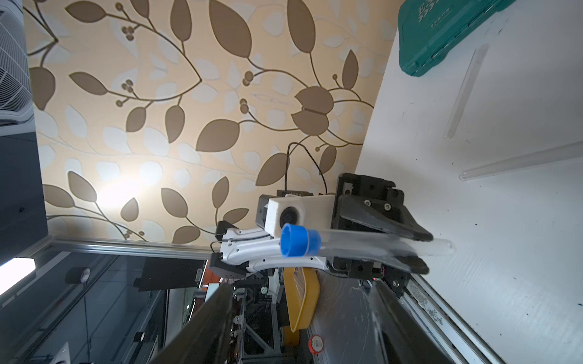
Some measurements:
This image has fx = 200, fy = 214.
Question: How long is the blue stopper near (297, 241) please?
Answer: approximately 24 mm

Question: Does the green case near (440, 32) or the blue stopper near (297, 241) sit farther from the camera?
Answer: the green case

